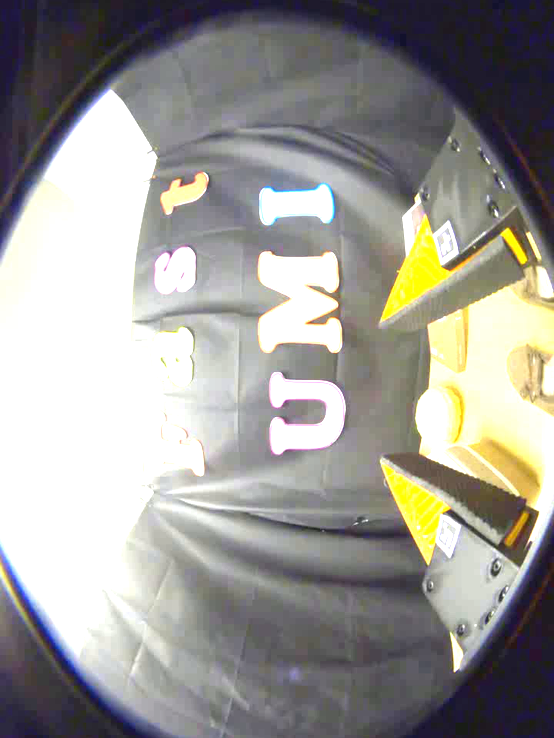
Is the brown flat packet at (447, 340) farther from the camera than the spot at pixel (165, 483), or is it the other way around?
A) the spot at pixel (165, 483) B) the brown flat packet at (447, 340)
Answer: A) the spot at pixel (165, 483)
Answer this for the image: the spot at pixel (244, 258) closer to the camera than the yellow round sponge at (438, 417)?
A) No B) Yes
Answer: A) No
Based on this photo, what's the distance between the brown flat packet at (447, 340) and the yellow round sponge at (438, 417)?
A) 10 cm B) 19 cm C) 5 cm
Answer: B) 19 cm
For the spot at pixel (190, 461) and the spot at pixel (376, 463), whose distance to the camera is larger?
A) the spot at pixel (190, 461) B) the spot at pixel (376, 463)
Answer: A) the spot at pixel (190, 461)
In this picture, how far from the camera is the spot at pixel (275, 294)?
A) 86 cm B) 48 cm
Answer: A) 86 cm
